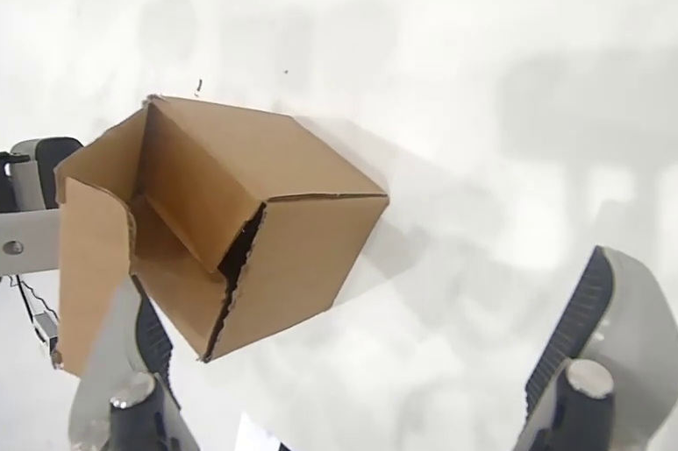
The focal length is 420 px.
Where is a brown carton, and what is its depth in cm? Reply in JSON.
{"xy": [243, 223], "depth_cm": 14.3}
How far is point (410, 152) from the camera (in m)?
0.20
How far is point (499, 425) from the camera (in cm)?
19.0
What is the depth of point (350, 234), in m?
0.20
